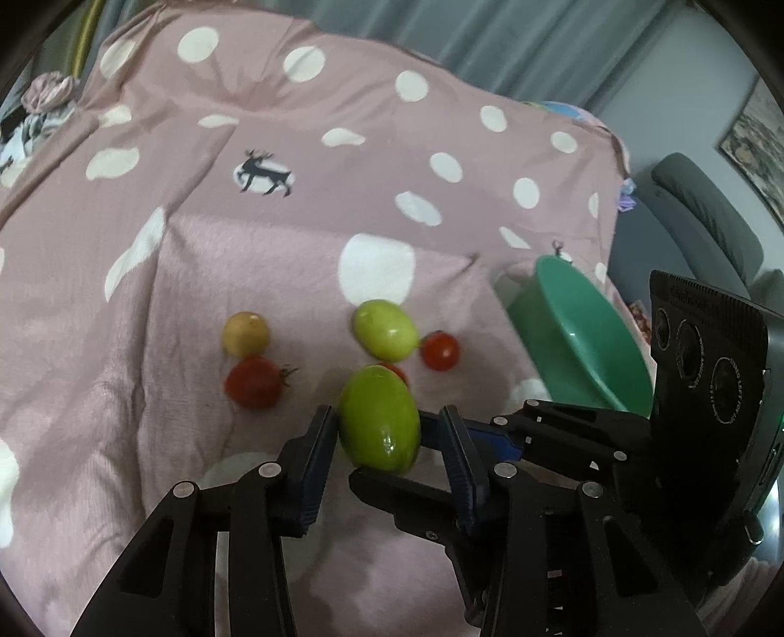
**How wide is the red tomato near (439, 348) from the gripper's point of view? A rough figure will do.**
3 cm

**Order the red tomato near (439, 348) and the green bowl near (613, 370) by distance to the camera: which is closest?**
the red tomato

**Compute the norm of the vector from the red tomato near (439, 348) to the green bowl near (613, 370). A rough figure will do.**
27 cm

